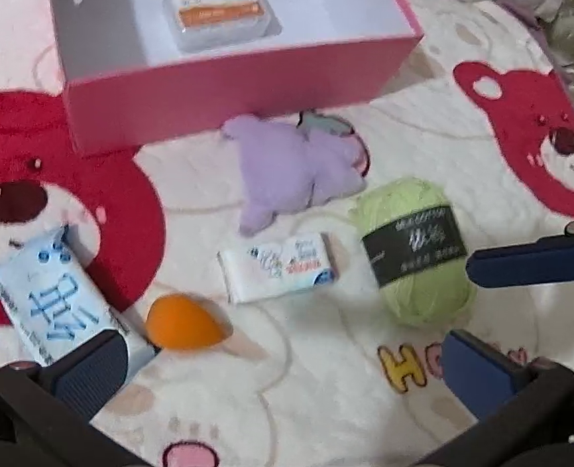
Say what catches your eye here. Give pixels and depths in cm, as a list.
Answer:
- pink box [236, 101]: 38.0 cm
- blue tissue pack [56, 302]: 31.0 cm
- purple plush [295, 172]: 38.6 cm
- orange-labelled case [221, 15]: 41.5 cm
- small white packet [280, 266]: 37.0 cm
- orange egg-shaped sponge [182, 322]: 32.7 cm

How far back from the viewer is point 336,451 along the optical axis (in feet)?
1.120

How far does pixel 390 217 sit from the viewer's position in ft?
1.192

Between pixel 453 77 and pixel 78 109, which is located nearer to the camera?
pixel 78 109

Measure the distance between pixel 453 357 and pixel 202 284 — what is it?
0.256m

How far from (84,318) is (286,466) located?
0.176m

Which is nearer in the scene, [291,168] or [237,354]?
[237,354]

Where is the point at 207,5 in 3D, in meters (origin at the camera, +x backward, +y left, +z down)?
(-0.414, 0.072, -0.207)

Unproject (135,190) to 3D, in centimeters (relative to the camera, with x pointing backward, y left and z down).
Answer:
(-38.0, 12.0, -3.4)

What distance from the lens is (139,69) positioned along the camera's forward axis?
0.954 ft

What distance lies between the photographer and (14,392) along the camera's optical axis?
76 mm

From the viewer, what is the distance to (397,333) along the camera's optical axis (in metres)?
0.391

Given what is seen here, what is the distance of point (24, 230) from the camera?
33.9 cm

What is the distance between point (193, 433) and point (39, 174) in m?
0.231

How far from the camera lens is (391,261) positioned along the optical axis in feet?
1.185

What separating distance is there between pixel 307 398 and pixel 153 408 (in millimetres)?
113

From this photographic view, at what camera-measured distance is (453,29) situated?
1.772 feet

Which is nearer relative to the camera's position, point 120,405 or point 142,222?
point 120,405
